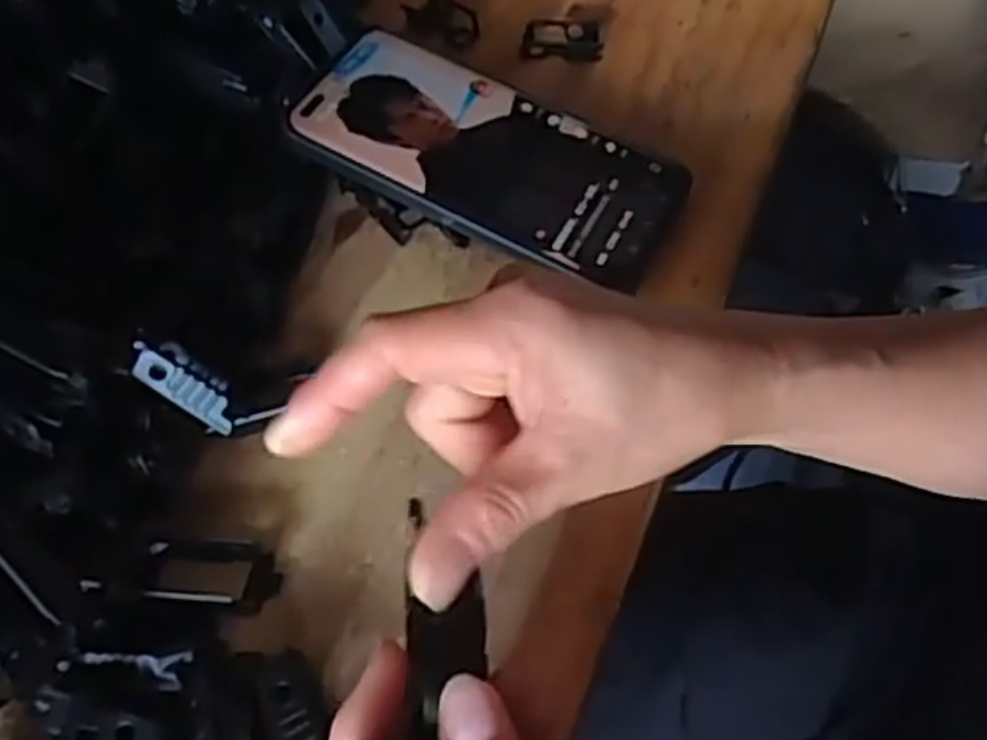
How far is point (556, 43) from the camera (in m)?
0.478
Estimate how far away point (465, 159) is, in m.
0.401
